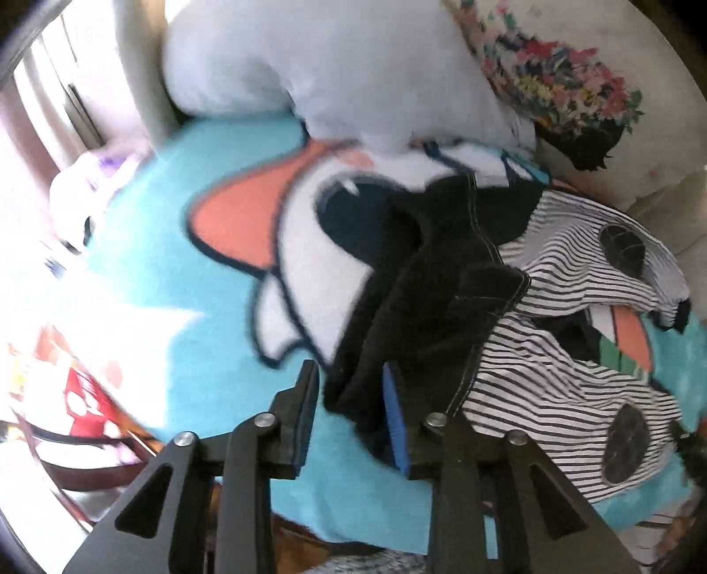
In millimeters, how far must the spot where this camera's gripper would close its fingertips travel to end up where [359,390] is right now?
12

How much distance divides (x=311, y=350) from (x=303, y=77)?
0.756 feet

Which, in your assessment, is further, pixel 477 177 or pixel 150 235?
pixel 477 177

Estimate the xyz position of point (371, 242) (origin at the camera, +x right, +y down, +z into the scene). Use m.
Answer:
(0.015, -0.040, 0.195)

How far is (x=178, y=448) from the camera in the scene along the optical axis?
0.191 feet

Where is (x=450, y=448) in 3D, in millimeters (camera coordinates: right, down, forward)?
(27, 41, 61)

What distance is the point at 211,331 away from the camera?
0.545 ft

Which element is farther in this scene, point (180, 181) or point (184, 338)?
point (180, 181)

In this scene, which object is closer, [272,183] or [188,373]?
[188,373]

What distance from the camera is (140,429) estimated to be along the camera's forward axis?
0.137 meters

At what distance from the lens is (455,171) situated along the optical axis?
22.9 centimetres

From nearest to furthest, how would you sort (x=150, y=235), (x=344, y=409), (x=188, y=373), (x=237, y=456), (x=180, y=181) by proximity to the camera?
(x=237, y=456) → (x=344, y=409) → (x=188, y=373) → (x=150, y=235) → (x=180, y=181)

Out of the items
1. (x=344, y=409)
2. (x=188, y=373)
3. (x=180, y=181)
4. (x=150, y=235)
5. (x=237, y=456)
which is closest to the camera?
(x=237, y=456)

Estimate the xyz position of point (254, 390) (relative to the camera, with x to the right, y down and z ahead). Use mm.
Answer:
(-60, 59, 155)

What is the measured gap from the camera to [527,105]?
0.174m

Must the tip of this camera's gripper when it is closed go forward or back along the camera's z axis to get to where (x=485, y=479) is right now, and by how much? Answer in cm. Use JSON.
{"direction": "back", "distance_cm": 7.0}

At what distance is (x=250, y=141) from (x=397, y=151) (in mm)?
150

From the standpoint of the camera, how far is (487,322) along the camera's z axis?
15.0 centimetres

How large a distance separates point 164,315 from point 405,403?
7.05 inches

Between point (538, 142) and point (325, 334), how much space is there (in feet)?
1.011

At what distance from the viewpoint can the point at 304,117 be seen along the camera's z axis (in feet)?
0.772

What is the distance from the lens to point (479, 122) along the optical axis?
0.698ft

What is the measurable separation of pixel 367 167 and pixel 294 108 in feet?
0.400

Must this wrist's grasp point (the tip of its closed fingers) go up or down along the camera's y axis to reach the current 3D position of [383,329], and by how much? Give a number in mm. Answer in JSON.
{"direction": "up", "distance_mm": 19}

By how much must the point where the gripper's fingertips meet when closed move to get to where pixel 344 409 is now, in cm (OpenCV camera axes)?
(-0.3, 2.3, 0.0)

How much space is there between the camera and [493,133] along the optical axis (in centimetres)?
22.3
